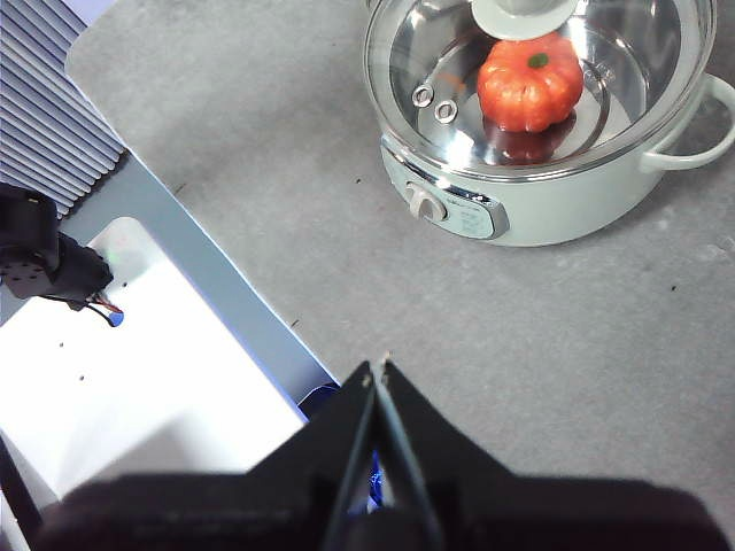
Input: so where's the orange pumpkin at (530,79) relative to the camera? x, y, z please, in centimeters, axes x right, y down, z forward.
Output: (11.6, -14.7, 39.5)
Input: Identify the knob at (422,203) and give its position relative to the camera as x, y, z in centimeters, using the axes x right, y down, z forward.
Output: (3.5, -5.3, 39.4)
